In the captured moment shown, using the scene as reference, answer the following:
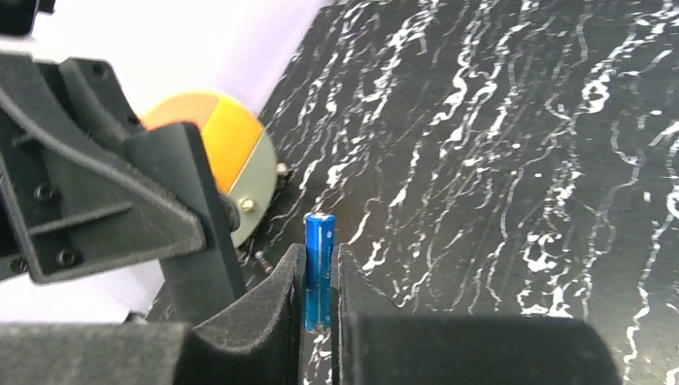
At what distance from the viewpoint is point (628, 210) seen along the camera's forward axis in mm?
397

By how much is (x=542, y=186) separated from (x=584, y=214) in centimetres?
5.3

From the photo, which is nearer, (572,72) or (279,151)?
(572,72)

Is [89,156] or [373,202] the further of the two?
[373,202]

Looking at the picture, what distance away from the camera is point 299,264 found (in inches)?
4.68

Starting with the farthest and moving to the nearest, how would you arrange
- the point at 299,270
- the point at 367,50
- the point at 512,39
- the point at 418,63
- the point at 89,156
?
the point at 367,50
the point at 418,63
the point at 512,39
the point at 89,156
the point at 299,270

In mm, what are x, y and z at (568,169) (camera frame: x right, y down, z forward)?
(245, -24, 447)

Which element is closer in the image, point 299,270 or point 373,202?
point 299,270

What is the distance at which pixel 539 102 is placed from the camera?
0.50 meters

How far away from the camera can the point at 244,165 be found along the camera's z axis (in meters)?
0.61

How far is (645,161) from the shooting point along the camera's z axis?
1.341 feet

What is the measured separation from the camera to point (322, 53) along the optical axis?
801mm

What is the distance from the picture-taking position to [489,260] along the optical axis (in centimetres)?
45.0

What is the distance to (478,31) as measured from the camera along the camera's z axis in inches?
24.03

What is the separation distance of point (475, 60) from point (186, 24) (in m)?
0.47

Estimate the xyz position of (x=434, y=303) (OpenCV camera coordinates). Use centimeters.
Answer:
(10.5, 12.3, 46.1)

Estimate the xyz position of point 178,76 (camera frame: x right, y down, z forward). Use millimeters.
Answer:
(-272, -196, 716)

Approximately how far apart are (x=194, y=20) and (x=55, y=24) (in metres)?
0.21

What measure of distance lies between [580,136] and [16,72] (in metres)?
0.49

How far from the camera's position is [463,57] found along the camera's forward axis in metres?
0.60

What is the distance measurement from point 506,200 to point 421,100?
21.1 cm

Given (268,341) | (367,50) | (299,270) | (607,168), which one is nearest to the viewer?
(268,341)

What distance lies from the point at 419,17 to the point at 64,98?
2.001 feet
